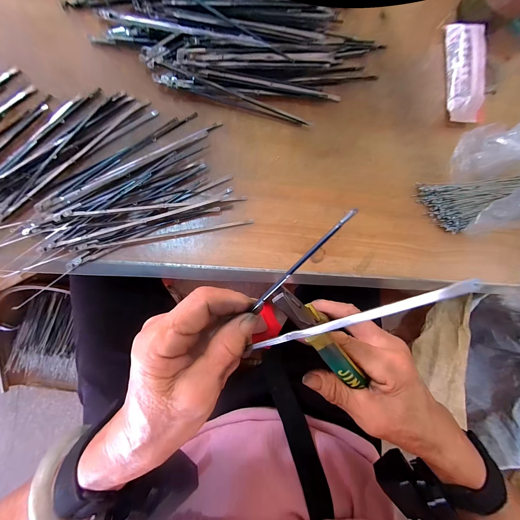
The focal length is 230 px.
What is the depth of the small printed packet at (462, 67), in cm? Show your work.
Edges: (465, 23), (465, 123)
Real size ≈ 13.6 cm
Apparent size = 123 - 23 = 100 px
Depth = focal length * real size / apparent size = 230 * 13.6 / 100 = 31.3 cm
